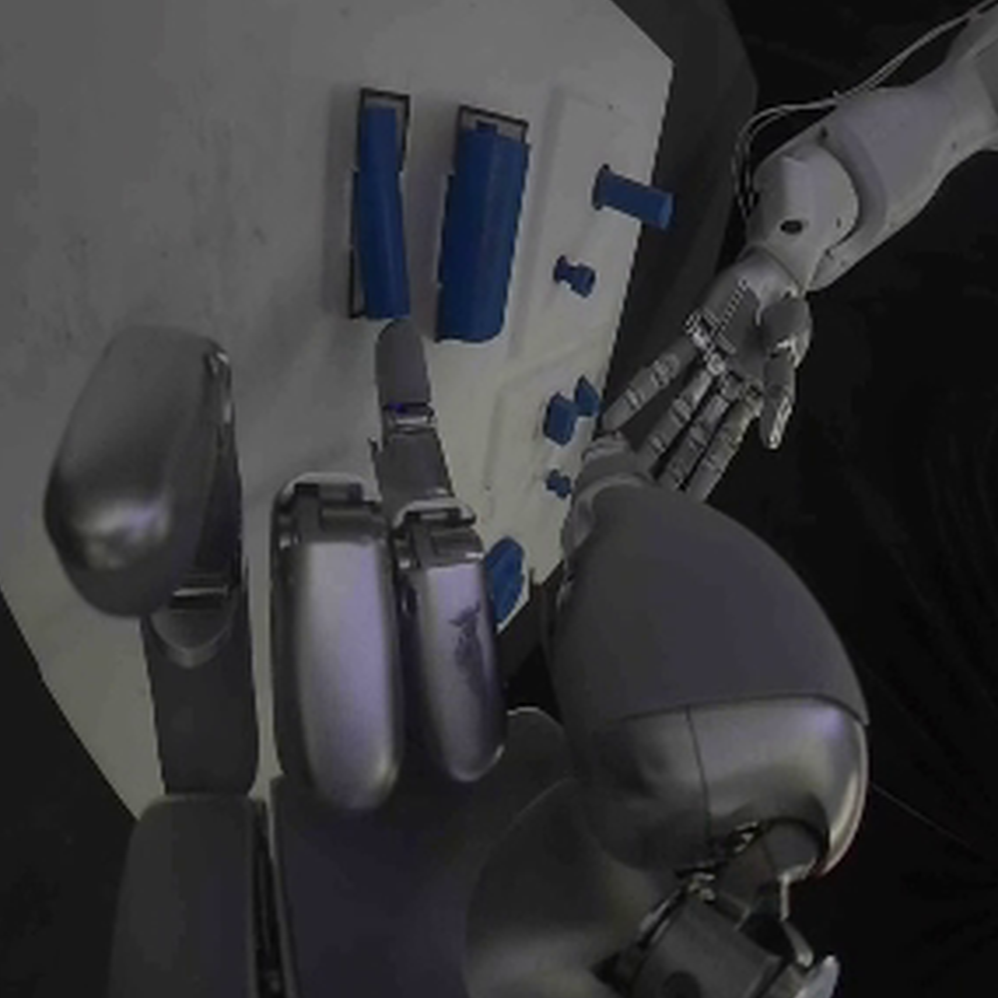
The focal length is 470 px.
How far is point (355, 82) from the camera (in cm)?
13.2
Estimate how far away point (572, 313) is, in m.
0.310
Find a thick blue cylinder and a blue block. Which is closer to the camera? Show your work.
Thick blue cylinder: pixel (653, 208), depth: about 24.5 cm
Blue block: pixel (488, 173), depth: about 15.7 cm
Compare the depths: 15.7 < 24.5
Closer to the camera: blue block
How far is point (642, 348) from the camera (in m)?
0.474
